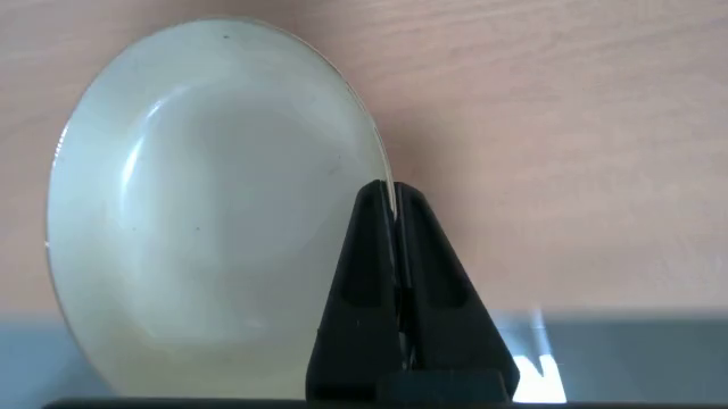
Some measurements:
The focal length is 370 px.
- lens-to-point column 610, row 223 distance: 5.9 in
- lens-to-point column 132, row 36 distance: 8.2 in
- lens-to-point column 584, row 240 distance: 6.0 in
- lens-to-point column 407, row 131 distance: 6.7 in
- lens-to-point column 571, row 309 distance: 6.0 in
- lens-to-point column 703, row 27 distance: 5.7 in
- depth at point column 65, row 73: 8.5 in
